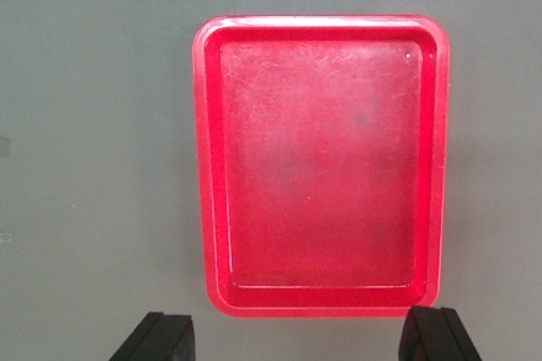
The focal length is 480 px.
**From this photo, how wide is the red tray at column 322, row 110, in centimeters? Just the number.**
26.3

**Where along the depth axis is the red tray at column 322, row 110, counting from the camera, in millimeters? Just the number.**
527

